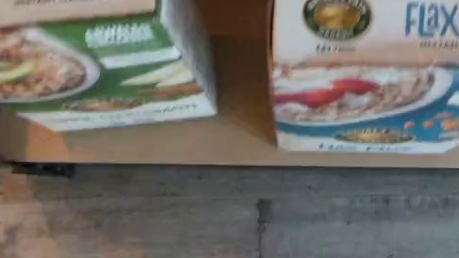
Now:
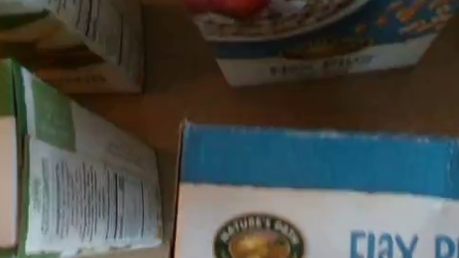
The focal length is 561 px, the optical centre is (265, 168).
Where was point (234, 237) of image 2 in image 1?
[317, 7]
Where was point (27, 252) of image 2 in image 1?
[161, 21]
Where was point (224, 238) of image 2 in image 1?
[310, 7]
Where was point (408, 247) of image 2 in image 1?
[450, 13]
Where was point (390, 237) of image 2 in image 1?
[436, 7]
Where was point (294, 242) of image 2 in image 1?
[363, 12]
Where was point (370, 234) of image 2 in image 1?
[422, 4]
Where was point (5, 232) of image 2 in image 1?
[146, 0]
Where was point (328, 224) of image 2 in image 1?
out of view
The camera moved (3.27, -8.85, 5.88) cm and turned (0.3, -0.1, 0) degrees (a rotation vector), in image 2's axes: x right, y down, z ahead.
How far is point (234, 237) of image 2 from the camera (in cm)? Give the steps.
Match in image 1: (317, 7)
Lens distortion: small
Without the rotation = (317, 7) rotated by (-0.3, 0.1, 0) degrees = (318, 10)
Disparity in y = 10 − 237 = -227 px
Pixels from centre = 10 − 168 = -158 px
Depth = (focal length × move down − pixels from centre × move ahead) ÷ disparity = (561 × (-8.85) − (-158) × 5.88) ÷ (-227) = (-4964.85 − (-929.04)) ÷ (-227) = -4035.81 ÷ (-227) = 17.8 cm
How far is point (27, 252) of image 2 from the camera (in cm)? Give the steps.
Match in image 1: (161, 21)
Lens distortion: small
Without the rotation = (161, 21) rotated by (-0.3, 0.1, 0) degrees = (162, 24)
Disparity in y = 24 − 252 = -228 px
Pixels from centre = 24 − 168 = -144 px
Depth = (focal length × move down − pixels from centre × move ahead) ÷ disparity = (561 × (-8.85) − (-144) × 5.88) ÷ (-228) = (-4964.85 − (-846.72)) ÷ (-228) = -4118.13 ÷ (-228) = 18.1 cm
